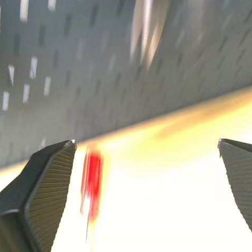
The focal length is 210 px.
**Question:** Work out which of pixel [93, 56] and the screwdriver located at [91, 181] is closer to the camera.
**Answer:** pixel [93, 56]

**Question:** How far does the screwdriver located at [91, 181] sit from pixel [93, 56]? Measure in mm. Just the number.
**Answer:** 143

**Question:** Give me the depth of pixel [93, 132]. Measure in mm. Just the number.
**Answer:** 288

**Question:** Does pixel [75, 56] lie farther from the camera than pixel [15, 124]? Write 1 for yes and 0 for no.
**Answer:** 0

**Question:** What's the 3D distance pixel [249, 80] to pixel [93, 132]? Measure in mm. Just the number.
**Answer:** 214

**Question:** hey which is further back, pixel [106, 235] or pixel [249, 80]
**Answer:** pixel [249, 80]

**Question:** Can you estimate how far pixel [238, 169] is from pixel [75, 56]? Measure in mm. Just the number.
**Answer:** 166

